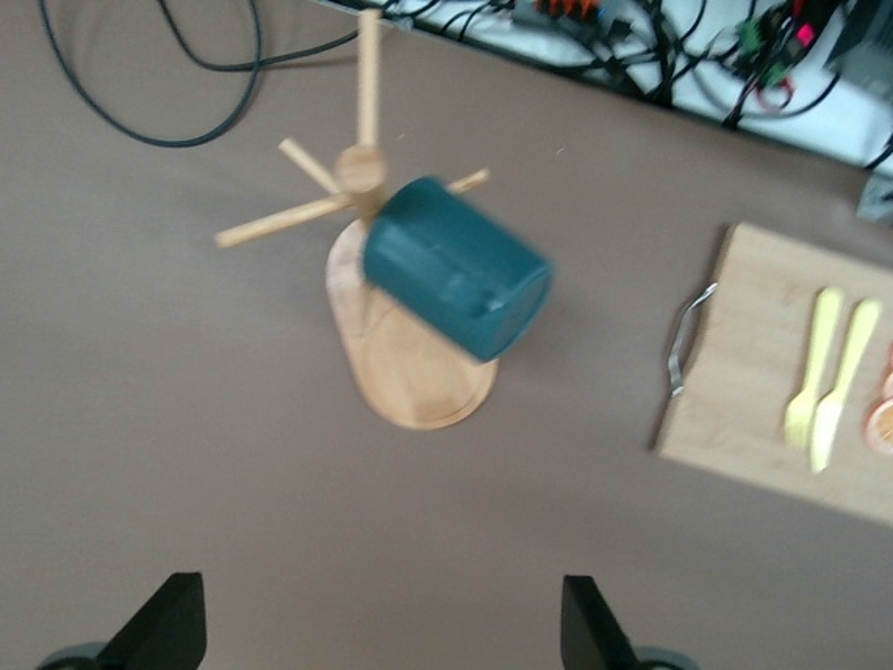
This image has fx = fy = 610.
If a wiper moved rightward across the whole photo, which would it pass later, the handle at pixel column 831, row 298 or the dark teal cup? the handle
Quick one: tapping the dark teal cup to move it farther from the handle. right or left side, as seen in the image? right
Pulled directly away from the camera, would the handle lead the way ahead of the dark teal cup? yes
